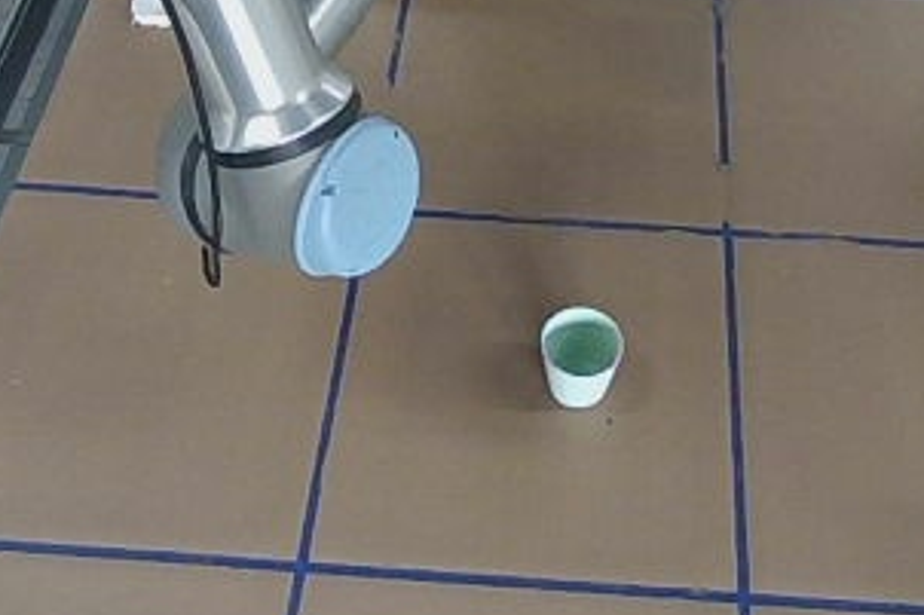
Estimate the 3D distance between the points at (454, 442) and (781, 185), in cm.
48.0
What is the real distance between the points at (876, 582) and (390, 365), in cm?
50.3
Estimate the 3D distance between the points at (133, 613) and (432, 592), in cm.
26.5
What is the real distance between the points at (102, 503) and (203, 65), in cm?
50.6
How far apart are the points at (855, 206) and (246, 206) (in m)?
0.736
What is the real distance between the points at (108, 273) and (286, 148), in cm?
53.3
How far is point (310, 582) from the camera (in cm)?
101.4
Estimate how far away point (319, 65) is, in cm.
77.7
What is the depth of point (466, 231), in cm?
123.9
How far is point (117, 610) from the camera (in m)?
1.001
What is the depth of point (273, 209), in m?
0.786
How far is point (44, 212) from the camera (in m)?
1.253
